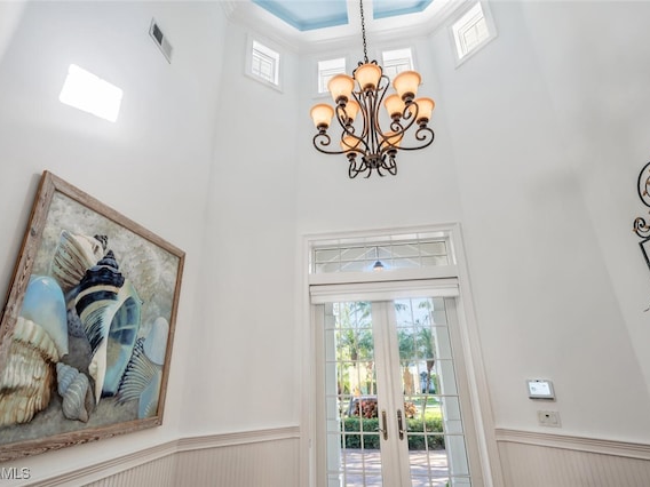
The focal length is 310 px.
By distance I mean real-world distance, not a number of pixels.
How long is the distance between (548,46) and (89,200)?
4001mm

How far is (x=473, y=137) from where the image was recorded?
3543mm

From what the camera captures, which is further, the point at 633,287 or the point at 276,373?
the point at 276,373

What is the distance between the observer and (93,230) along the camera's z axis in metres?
1.81

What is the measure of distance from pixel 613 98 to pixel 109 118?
3564mm

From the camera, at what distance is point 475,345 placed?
298 centimetres

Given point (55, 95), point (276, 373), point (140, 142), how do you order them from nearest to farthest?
1. point (55, 95)
2. point (140, 142)
3. point (276, 373)

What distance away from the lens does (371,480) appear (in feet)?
9.72

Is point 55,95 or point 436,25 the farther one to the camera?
point 436,25

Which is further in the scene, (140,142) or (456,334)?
(456,334)

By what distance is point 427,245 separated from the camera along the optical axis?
352 centimetres

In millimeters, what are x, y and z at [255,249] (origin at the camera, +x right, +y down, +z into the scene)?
(-730, 64, 3276)

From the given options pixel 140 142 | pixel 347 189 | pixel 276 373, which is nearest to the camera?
pixel 140 142

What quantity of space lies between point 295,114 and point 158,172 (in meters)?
2.20

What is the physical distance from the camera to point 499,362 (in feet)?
9.42

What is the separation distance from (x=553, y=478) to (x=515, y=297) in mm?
1390

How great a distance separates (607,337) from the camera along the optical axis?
98.3 inches

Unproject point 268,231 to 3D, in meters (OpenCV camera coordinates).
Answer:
(-0.62, -0.13, 3.42)

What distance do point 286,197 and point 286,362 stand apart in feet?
5.97

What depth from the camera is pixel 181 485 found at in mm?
2480

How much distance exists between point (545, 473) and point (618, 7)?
11.4 ft

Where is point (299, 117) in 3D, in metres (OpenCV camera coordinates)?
(-0.35, -1.68, 4.17)

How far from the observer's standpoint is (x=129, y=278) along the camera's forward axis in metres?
2.08
